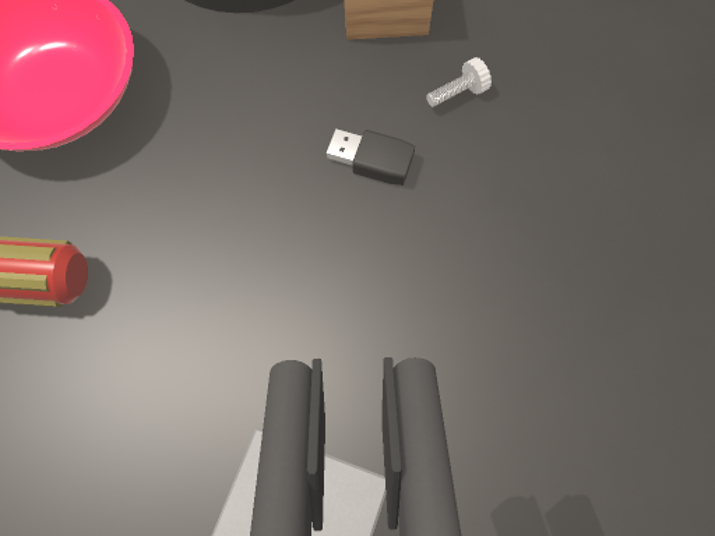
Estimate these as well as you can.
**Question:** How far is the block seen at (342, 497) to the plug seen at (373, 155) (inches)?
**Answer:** 5.2in

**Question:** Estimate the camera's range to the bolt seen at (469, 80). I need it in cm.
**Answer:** 24.7cm

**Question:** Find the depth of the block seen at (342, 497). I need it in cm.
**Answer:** 16.4cm

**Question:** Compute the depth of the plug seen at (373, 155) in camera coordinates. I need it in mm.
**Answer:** 235mm

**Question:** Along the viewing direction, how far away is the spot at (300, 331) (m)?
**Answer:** 0.222m

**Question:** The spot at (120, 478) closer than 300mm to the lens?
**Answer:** yes

